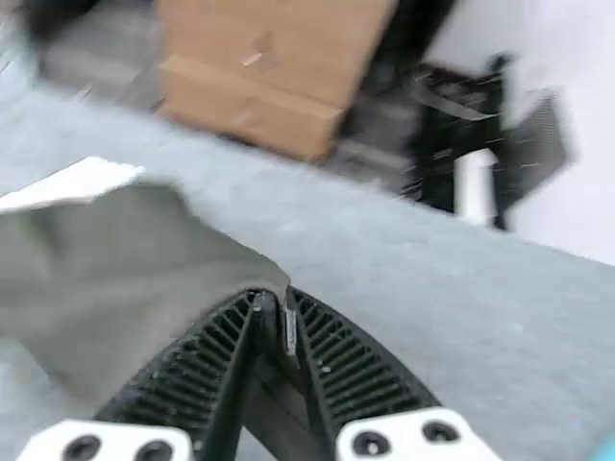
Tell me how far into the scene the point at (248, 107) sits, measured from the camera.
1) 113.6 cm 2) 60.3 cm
1)
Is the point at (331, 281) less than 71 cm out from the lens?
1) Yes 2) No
1)
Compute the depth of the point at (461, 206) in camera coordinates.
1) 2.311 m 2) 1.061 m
2)
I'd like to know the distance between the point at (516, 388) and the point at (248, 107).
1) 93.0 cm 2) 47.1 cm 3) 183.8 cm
1)
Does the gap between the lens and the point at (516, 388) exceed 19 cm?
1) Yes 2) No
1)
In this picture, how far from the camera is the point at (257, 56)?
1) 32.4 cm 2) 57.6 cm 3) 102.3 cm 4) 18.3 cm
3)
